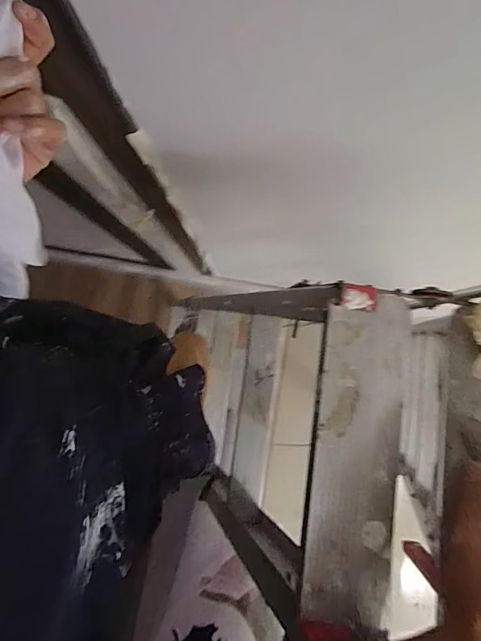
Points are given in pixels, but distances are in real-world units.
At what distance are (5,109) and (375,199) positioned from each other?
595 millimetres

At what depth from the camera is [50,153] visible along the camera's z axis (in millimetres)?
295

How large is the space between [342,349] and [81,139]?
476 millimetres

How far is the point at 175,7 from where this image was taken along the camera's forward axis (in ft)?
1.30

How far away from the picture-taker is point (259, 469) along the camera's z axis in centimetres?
61.7

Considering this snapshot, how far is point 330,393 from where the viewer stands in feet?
1.24

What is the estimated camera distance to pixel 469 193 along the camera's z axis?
635 mm

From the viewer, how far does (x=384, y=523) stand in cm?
38.6

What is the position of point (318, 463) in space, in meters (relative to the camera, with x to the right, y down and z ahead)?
(0.069, 0.114, 0.375)

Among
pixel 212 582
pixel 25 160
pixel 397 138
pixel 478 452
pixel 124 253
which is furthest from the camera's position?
pixel 124 253

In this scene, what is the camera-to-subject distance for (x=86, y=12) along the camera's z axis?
400 mm

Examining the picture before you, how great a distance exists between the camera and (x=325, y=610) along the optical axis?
380 mm

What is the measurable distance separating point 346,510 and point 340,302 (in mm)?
176

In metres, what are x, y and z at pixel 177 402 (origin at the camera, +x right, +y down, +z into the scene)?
(-0.080, 0.092, 0.551)

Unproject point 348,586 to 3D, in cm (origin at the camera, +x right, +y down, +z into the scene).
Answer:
(9.2, 21.1, 38.3)

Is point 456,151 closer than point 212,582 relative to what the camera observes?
Yes

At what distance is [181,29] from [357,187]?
1.253 feet

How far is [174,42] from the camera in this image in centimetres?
44.7

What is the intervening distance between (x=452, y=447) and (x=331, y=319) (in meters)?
0.15

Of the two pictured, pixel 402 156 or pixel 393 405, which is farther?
pixel 402 156

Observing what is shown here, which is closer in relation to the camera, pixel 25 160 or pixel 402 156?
pixel 25 160

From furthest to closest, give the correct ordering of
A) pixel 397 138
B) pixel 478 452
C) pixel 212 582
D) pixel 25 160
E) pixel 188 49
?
pixel 212 582
pixel 397 138
pixel 188 49
pixel 478 452
pixel 25 160

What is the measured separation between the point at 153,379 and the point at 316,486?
24.0cm
